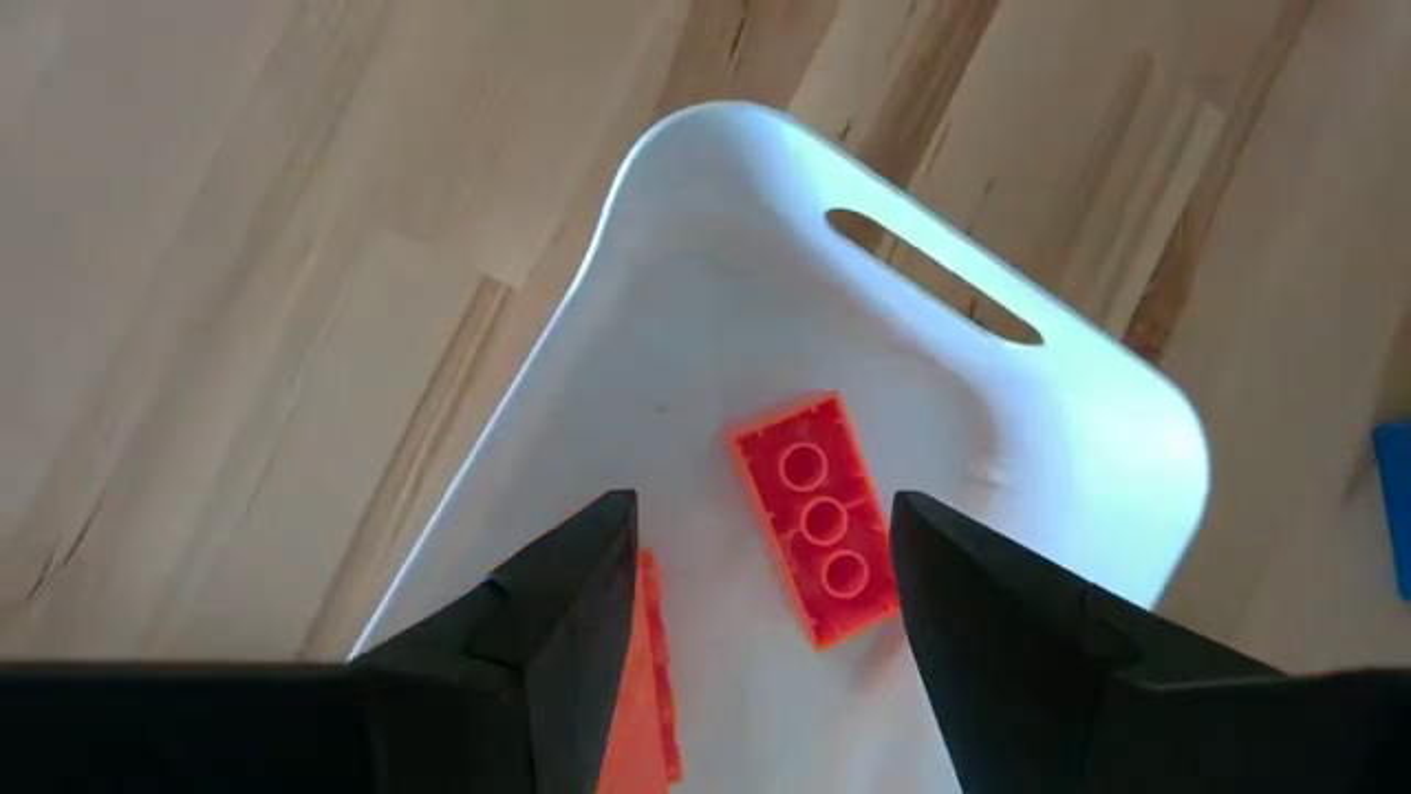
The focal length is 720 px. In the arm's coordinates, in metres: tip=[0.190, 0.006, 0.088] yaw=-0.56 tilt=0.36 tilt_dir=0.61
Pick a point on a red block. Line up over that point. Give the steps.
Red block: pixel (796, 451)
Going straight down, the gripper lands at: (697, 463)
Offset right in the image ≈ 0.024 m
Offset up in the image ≈ 0.005 m
Image right, in the arm's axes = (cos(yaw), sin(yaw)) = (cos(-0.56), sin(-0.56)) = (0.847, -0.531)
Image up, in the arm's axes = (-sin(yaw), cos(yaw)) = (0.531, 0.847)
Move = offset right · image right + offset up · image up = 0.024 · (0.847, -0.531) + 0.005 · (0.531, 0.847) = (0.023, -0.009) m
Target = tip + move = (0.190, 0.006) + (0.023, -0.009) = (0.213, -0.003) m
Length of the move = √(0.023² + (-0.009)²) = 0.025 m
Already lined up (within 0.02 m)? 0.025 ≥ 0.02, so no
